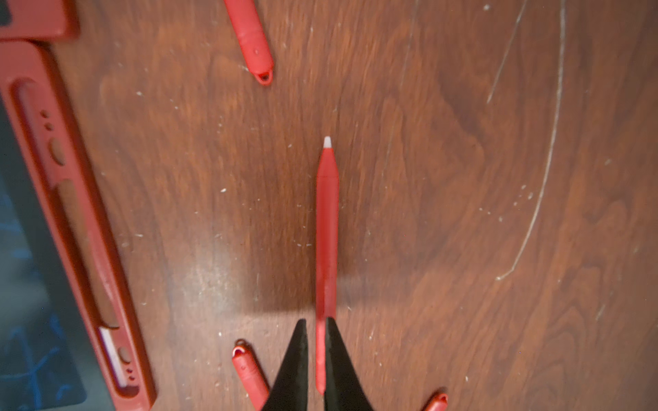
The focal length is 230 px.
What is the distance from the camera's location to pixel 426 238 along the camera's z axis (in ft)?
0.344

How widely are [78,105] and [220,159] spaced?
0.157 feet

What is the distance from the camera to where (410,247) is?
0.105 metres

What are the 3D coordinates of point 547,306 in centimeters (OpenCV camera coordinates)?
(12.2, 5.1, 12.3)

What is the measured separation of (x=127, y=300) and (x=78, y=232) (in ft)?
0.100

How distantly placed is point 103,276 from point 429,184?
0.136 meters

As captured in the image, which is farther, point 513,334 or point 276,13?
point 513,334

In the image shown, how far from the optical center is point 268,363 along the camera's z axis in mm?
110

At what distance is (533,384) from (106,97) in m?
0.247

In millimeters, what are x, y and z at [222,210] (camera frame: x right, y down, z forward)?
(-38, 3, 91)

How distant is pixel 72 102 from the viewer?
0.078 meters

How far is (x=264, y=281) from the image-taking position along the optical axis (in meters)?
0.100

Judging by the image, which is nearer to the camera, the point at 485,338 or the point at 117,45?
the point at 117,45

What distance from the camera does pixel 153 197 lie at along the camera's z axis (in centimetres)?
8.7

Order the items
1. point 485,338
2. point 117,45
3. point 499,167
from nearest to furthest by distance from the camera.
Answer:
point 117,45, point 499,167, point 485,338

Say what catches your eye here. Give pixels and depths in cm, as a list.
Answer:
- writing tablet [71, 221]: 8.6 cm
- wood table [463, 177]: 10.0 cm
- red stylus [327, 221]: 9.2 cm

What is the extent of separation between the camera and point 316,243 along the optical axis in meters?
0.096

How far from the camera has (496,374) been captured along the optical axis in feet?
0.430
